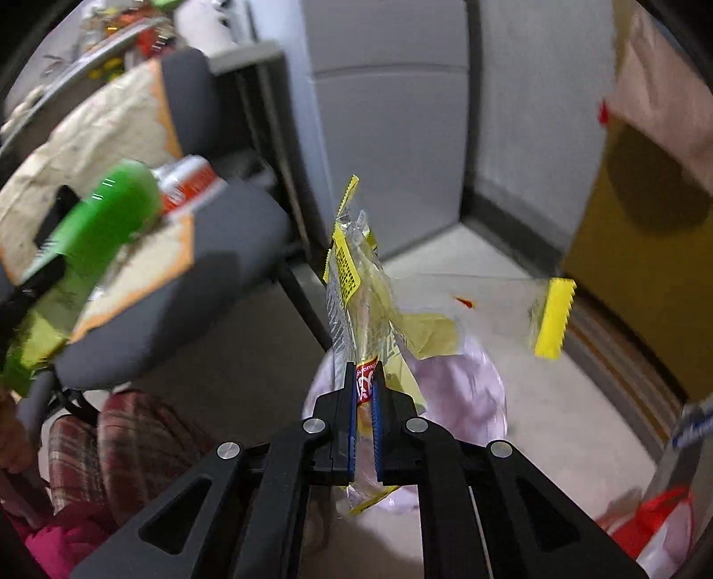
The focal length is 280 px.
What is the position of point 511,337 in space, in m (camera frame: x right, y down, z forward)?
(0.411, 0.094, 0.658)

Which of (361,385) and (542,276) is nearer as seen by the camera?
(361,385)

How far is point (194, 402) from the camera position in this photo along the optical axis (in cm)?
61.0

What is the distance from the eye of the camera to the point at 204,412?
0.592 m

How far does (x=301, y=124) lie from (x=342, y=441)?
65.3 cm

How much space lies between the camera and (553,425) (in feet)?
1.574

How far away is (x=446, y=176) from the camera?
0.669 m

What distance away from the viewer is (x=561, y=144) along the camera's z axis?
0.507 m

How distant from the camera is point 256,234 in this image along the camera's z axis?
24.4 centimetres

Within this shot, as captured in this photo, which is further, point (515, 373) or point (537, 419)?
point (515, 373)

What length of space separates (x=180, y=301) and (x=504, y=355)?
2.265 feet

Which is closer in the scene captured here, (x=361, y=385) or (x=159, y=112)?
(x=361, y=385)

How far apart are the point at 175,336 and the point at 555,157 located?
906mm

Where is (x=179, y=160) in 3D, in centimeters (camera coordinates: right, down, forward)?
(-32.4, -25.8, 36.8)

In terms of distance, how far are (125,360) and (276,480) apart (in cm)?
20.9

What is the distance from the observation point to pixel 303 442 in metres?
0.068

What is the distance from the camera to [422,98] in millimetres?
479
